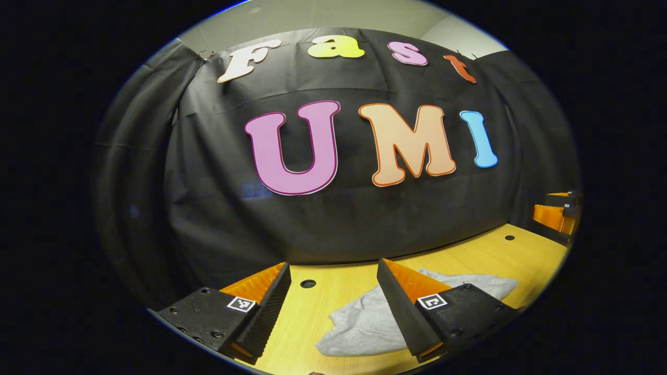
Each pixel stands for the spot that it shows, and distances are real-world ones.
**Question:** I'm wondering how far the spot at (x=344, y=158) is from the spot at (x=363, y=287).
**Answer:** 448 mm

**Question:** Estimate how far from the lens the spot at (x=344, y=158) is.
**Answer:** 481 mm

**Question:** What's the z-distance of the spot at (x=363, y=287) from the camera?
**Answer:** 417 mm

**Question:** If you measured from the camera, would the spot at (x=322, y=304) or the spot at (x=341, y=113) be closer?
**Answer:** the spot at (x=322, y=304)

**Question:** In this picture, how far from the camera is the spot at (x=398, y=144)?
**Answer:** 474 mm

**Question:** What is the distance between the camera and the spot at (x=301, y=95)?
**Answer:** 469 mm

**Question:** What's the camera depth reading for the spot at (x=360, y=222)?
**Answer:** 510 mm

